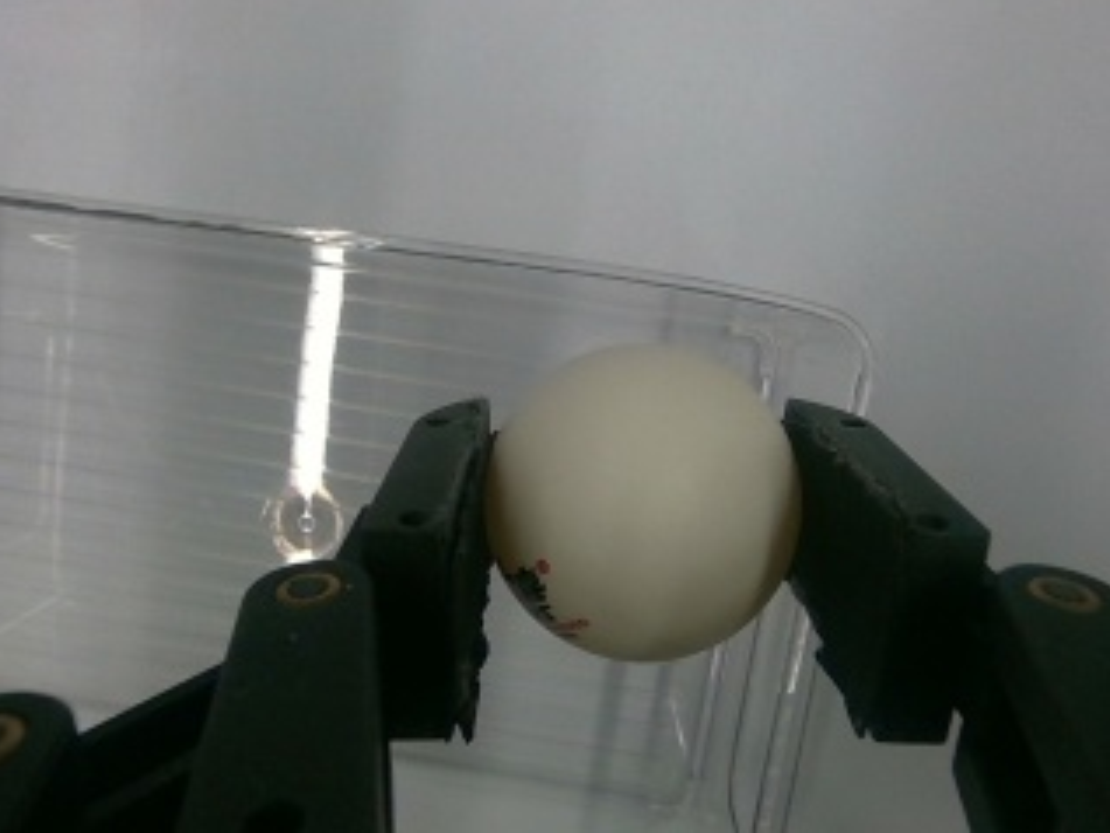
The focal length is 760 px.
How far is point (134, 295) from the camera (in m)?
0.23
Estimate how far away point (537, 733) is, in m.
0.24
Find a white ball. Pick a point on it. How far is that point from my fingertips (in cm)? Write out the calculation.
Where the fingertips would meet: at (635, 463), depth ~ 11.4 cm
White ball: at (646, 505), depth ~ 7.4 cm
Ahead = object depth - fingertip depth = 7.4 - 11.4 = -4.0 cm
Right of the fingertips ~ -0.2 cm
Down from the fingertips ~ 0.2 cm
Straight-line distance = sqrt(ahead**2 + right**2 + down**2) = sqrt((-4.0)**2 + (-0.2)**2 + 0.2**2) = 4.0 cm
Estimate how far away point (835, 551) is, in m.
0.08
